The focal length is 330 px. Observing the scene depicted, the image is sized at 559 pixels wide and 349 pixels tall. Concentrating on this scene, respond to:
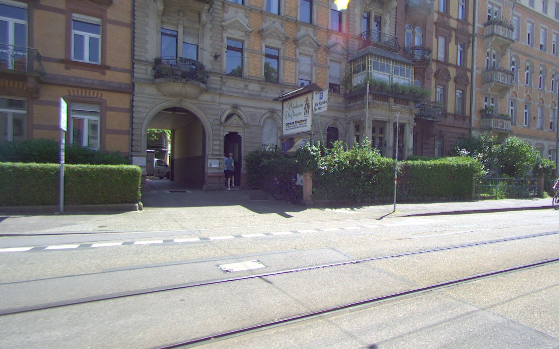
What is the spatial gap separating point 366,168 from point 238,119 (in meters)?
7.43

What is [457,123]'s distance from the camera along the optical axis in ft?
85.3

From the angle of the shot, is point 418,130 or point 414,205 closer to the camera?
point 414,205

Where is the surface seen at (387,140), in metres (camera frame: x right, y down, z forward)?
(6.73, -2.05, 20.05)

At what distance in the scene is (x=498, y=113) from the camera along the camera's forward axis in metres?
26.9

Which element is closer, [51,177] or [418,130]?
[51,177]

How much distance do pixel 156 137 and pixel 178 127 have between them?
1773 centimetres

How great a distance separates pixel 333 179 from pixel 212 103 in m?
7.68

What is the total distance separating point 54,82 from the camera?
1415cm

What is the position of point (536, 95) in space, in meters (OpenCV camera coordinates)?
(25.99, -7.66, 31.93)

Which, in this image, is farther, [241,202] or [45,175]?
[241,202]

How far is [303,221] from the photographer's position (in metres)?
8.70

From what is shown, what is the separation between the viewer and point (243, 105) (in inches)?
705

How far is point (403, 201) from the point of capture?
1406cm

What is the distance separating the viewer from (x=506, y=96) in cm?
2952

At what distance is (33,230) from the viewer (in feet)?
22.9

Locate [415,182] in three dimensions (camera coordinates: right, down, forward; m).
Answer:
(6.65, 0.36, 15.68)

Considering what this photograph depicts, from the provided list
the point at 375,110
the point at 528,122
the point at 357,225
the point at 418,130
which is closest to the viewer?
the point at 357,225

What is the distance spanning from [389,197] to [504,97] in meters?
22.2

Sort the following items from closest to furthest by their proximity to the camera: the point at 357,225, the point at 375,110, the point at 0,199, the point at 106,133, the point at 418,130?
the point at 357,225, the point at 0,199, the point at 106,133, the point at 375,110, the point at 418,130

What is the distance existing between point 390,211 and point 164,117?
17.8 m

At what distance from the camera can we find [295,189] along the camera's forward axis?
43.8ft

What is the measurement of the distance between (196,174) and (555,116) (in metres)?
37.1
